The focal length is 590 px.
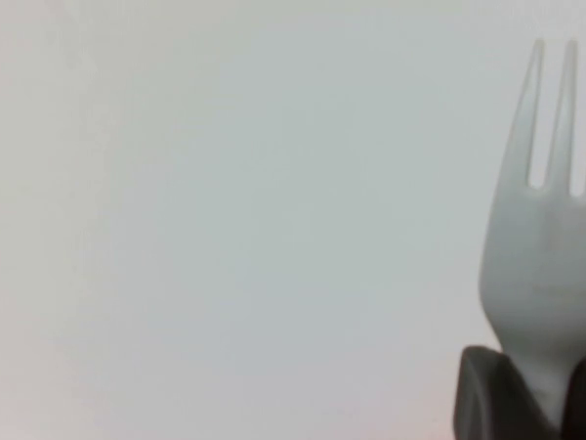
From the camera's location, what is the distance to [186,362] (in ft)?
1.61

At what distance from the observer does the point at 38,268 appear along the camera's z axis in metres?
0.53

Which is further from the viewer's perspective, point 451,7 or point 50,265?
point 50,265

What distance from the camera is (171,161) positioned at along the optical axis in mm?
446

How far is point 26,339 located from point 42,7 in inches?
11.87

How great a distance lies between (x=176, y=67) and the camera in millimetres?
413

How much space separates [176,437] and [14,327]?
0.19 m

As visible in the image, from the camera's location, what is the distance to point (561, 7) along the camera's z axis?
0.32 m

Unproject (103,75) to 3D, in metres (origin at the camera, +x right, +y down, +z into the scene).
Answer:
(-0.139, -0.105, 0.439)

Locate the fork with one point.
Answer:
(544,267)

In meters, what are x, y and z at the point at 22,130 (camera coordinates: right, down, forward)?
(-0.219, -0.073, 0.488)

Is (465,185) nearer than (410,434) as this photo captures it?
Yes

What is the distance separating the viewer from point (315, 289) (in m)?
0.41

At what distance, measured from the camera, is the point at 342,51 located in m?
0.36

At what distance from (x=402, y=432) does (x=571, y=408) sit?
304 mm

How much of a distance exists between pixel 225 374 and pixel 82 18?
0.940ft

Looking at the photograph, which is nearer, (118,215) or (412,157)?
(412,157)

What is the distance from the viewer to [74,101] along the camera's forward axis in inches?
18.01
